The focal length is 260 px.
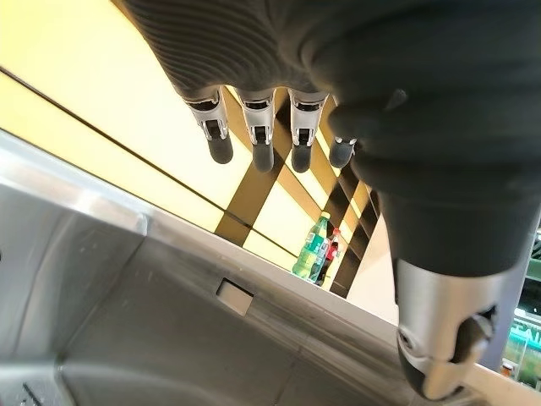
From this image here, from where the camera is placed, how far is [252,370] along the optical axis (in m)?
0.276

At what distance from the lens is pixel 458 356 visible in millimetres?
77

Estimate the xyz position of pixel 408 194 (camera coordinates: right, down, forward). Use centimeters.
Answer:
(3.1, -0.6, 6.3)

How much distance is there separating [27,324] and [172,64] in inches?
18.32

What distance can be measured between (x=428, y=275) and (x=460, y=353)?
28mm

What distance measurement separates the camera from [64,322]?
401mm

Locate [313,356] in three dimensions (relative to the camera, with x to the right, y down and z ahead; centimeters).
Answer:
(3.4, 13.2, 25.3)

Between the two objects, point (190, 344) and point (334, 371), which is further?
point (190, 344)

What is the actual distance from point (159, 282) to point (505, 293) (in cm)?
41.1

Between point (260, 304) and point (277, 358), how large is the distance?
0.189 ft

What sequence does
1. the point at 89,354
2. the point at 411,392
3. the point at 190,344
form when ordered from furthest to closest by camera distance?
the point at 89,354 > the point at 190,344 > the point at 411,392

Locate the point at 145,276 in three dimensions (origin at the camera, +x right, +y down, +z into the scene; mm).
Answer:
(-205, 91, 414)

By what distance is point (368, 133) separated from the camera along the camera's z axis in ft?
0.201

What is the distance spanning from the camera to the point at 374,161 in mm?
66

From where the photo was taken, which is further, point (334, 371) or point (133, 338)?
point (133, 338)

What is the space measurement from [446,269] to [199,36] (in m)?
0.087

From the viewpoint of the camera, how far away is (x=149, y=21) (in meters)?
0.068

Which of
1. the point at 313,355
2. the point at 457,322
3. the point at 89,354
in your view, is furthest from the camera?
the point at 89,354

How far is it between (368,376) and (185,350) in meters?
0.217

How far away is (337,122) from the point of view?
0.220 feet

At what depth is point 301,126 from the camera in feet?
0.544

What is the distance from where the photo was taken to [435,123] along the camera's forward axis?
0.051 m

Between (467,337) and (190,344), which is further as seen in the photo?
(190,344)
